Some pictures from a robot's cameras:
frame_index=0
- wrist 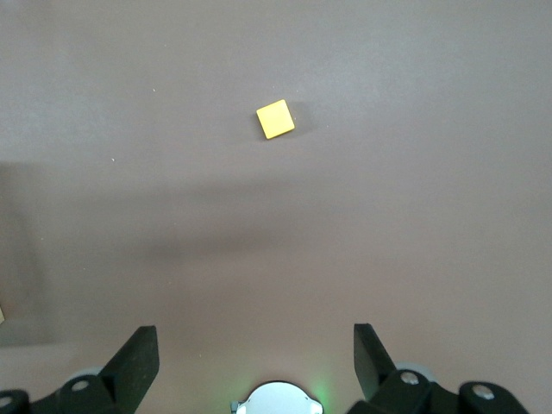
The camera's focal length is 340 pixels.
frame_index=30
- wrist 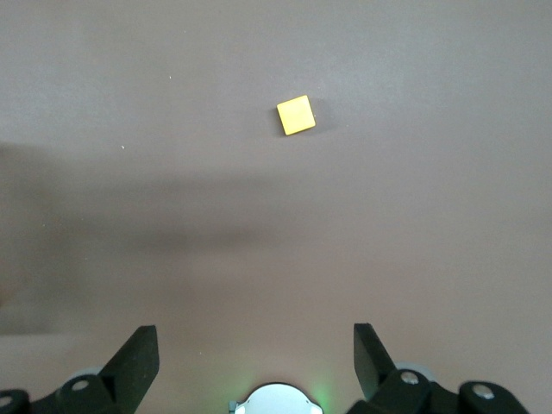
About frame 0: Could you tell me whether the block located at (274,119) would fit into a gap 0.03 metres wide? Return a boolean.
false
